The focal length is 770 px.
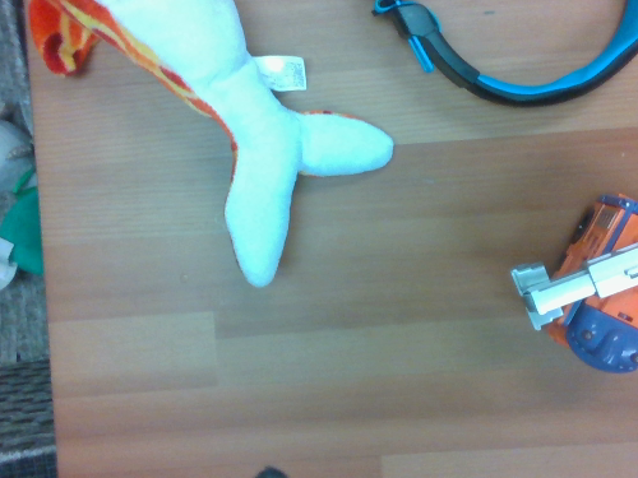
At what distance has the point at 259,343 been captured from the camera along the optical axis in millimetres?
430

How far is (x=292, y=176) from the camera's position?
38.7 cm

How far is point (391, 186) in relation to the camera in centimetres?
42.6

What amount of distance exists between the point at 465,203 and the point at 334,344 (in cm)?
10.6

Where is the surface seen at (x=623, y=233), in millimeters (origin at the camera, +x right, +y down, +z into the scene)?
(141, -3, 361)

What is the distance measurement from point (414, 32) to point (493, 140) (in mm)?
76

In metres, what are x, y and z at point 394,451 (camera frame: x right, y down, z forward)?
(0.041, 0.116, 0.429)

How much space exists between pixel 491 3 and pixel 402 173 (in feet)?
0.348

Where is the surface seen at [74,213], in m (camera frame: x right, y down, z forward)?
(-0.135, -0.014, 0.431)

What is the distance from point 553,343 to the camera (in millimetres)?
426

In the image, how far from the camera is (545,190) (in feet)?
1.388

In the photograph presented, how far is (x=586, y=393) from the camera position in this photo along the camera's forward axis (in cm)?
42.7

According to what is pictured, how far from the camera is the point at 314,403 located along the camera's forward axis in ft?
1.411

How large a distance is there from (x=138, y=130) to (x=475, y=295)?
207mm

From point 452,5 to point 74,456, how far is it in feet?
1.060

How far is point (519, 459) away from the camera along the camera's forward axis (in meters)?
0.428

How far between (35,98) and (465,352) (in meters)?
0.276

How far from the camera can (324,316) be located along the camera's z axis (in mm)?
429
